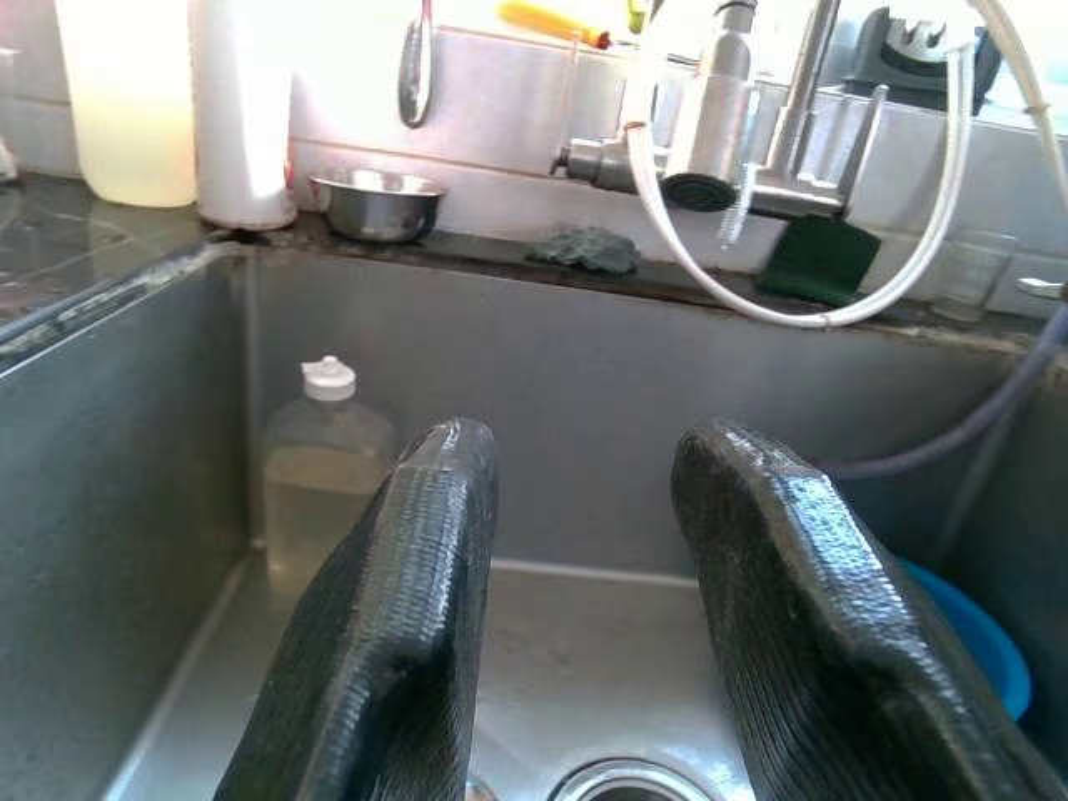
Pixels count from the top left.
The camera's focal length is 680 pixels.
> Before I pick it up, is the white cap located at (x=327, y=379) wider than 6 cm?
nope
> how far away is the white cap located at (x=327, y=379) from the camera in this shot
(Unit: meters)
It's 0.380 m away.
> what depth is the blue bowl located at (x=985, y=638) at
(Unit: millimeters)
Close to 425 mm.
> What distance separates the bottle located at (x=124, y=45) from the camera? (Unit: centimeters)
The bottle located at (x=124, y=45) sits about 36.3 cm away.
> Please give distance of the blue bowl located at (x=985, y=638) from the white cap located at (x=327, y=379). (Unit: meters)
I'd say 0.437 m.
